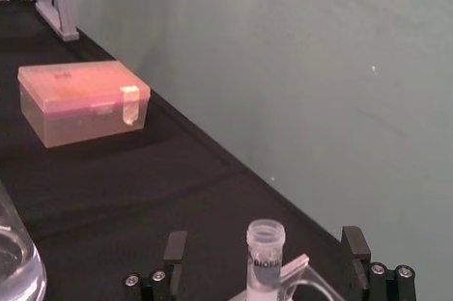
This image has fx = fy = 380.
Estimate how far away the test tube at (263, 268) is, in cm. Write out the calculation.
Real size ≈ 1.6 cm
Opposite edges: (247, 268), (280, 269)
Size in pixels = √((280 − 247)² + (269 − 268)²) = 33 px
Distance = focal length × real size ÷ size in pixels = 380 × 1.6 ÷ 33 = 18.4 cm
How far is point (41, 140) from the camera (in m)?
0.392
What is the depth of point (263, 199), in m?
0.396
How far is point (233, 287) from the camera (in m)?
0.296
